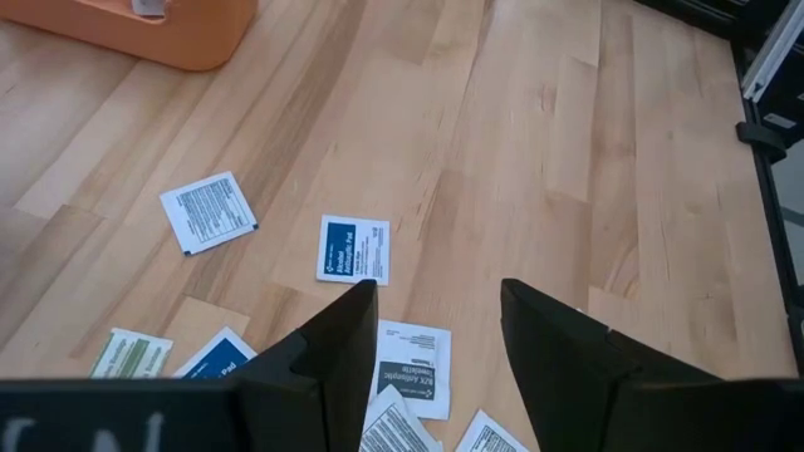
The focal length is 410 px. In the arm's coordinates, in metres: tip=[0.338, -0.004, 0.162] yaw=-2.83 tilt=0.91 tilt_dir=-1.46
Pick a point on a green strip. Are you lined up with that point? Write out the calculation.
Green strip: pixel (138, 350)
Where the gripper would land if lowered straight down: (358, 395)
Offset right in the image ≈ -0.128 m
Offset up in the image ≈ 0.018 m
Image right, in the arm's axes = (cos(yaw), sin(yaw)) = (cos(-2.83), sin(-2.83)) = (-0.952, -0.307)
Image up, in the arm's axes = (-sin(yaw), cos(yaw)) = (0.307, -0.952)
Move = offset right × image right + offset up × image up = -0.128 × (-0.952, -0.307) + 0.018 × (0.307, -0.952) = (0.127, 0.022) m
New position = tip + move = (0.338, -0.004) + (0.127, 0.022) = (0.465, 0.018) m
Distance to move = √(0.127² + 0.022²) = 0.129 m
Lined up (within 0.02 m)? 0.129 ≥ 0.02, so no
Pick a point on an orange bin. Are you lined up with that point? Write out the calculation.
Orange bin: pixel (189, 39)
Where the gripper would land if lowered straight down: (358, 395)
Offset right in the image ≈ -0.141 m
Offset up in the image ≈ 0.224 m
Image right, in the arm's axes = (cos(yaw), sin(yaw)) = (cos(-2.83), sin(-2.83)) = (-0.952, -0.307)
Image up, in the arm's axes = (-sin(yaw), cos(yaw)) = (0.307, -0.952)
Move = offset right × image right + offset up × image up = -0.141 × (-0.952, -0.307) + 0.224 × (0.307, -0.952) = (0.203, -0.170) m
New position = tip + move = (0.338, -0.004) + (0.203, -0.170) = (0.541, -0.174) m
Distance to move = √(0.203² + (-0.170)²) = 0.265 m
Lined up (within 0.02 m)? 0.265 ≥ 0.02, so no
